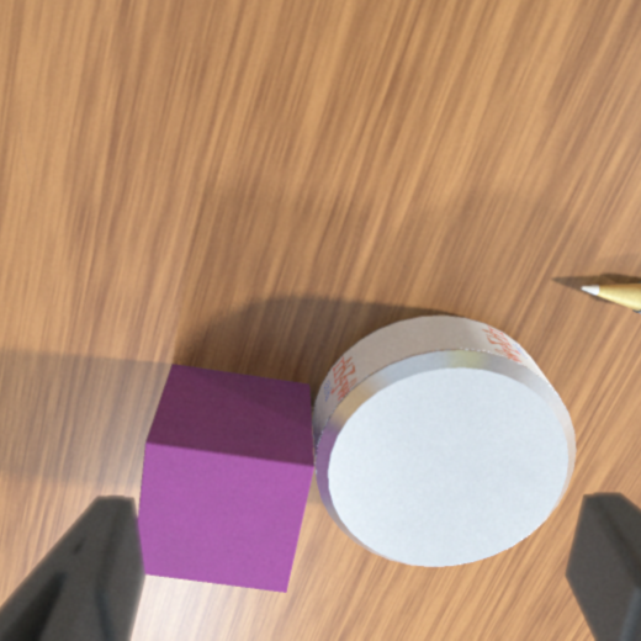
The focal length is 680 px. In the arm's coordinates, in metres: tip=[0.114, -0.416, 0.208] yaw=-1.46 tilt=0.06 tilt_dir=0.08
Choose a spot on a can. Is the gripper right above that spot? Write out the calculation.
Can: pixel (440, 441)
Going straight down, the gripper lands at: (319, 264)
Offset right in the image ≈ 0.037 m
Offset up in the image ≈ -0.047 m
Image right, in the arm's axes = (cos(yaw), sin(yaw)) = (cos(-1.46), sin(-1.46)) = (0.111, -0.994)
Image up, in the arm's axes = (-sin(yaw), cos(yaw)) = (0.994, 0.111)
Move = offset right × image right + offset up × image up = 0.037 × (0.111, -0.994) + (-0.047) × (0.994, 0.111) = (-0.043, -0.042) m
New position = tip + move = (0.114, -0.416) + (-0.043, -0.042) = (0.071, -0.458) m
Length of the move = √((-0.043)² + (-0.042)²) = 0.060 m
Lined up (within 0.02 m)? 0.060 ≥ 0.02, so no
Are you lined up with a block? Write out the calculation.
Block: pixel (226, 478)
Going straight down, the gripper lands at: (319, 264)
Offset right in the image ≈ -0.030 m
Offset up in the image ≈ -0.050 m
Image right, in the arm's axes = (cos(yaw), sin(yaw)) = (cos(-1.46), sin(-1.46)) = (0.111, -0.994)
Image up, in the arm's axes = (-sin(yaw), cos(yaw)) = (0.994, 0.111)
Move = offset right × image right + offset up × image up = -0.030 × (0.111, -0.994) + (-0.050) × (0.994, 0.111) = (-0.053, 0.024) m
New position = tip + move = (0.114, -0.416) + (-0.053, 0.024) = (0.061, -0.392) m
Length of the move = √((-0.053)² + 0.024²) = 0.058 m
Lined up (within 0.02 m)? 0.058 ≥ 0.02, so no
